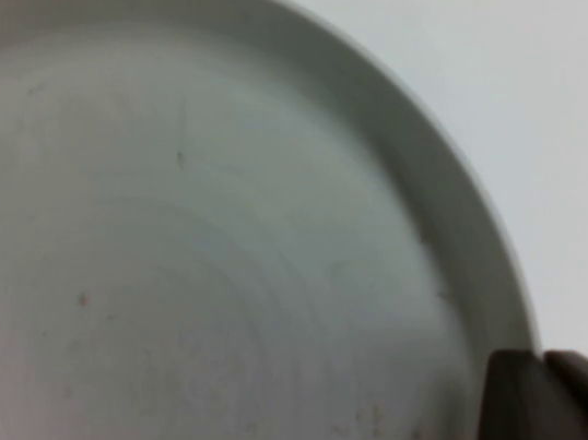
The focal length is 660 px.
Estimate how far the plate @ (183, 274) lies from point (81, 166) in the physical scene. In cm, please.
3.7

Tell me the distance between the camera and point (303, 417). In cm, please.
14.5

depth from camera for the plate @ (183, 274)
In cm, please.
15.5

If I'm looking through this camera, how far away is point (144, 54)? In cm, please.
16.4

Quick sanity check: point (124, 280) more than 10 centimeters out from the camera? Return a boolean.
True

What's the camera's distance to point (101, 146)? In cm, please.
16.0

